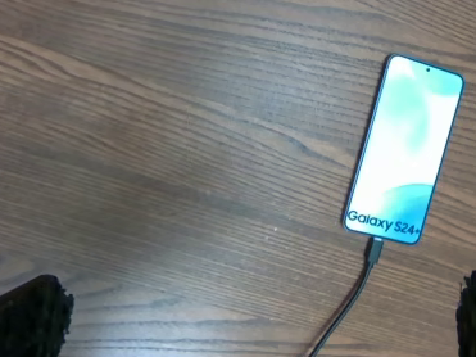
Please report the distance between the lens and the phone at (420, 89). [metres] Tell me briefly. From the lens, the phone at (420, 89) is about 0.36m away.
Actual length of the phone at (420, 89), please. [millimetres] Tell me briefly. The estimate for the length of the phone at (420, 89) is 157mm.
